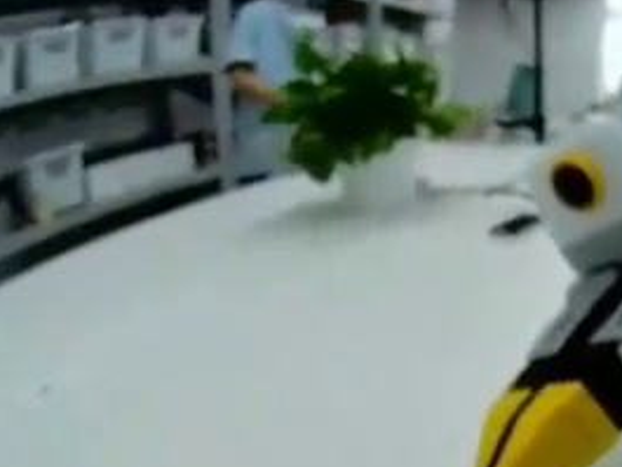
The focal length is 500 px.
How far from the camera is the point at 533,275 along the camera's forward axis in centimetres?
49.9

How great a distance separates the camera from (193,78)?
274.3 cm

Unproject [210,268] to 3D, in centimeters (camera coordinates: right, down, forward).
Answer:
(-14.5, 4.4, 70.3)

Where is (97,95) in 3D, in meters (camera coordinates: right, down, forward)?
(-1.104, -0.701, 2.269)

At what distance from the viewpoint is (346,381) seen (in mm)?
360

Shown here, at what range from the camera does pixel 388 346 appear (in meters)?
0.401

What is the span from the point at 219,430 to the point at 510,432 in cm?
23.1

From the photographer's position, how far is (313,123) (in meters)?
0.839

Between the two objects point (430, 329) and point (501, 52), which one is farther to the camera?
point (501, 52)

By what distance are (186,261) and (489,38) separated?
4.473 meters

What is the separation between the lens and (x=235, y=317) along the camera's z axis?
51.6 centimetres

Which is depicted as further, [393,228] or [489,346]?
[393,228]

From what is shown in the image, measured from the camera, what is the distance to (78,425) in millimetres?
361

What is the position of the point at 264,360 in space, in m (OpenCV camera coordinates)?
(-0.042, 0.103, 0.413)

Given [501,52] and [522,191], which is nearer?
[522,191]

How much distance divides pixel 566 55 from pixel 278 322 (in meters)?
4.582

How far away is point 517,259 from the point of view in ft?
1.828

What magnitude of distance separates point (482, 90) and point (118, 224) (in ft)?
11.395

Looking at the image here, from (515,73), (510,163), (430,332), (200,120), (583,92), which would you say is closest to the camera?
(430,332)

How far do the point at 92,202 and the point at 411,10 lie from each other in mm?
2921

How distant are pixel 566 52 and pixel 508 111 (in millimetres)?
2799

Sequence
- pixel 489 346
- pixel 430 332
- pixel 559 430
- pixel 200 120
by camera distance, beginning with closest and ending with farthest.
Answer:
1. pixel 559 430
2. pixel 489 346
3. pixel 430 332
4. pixel 200 120

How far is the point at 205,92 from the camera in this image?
114.06 inches
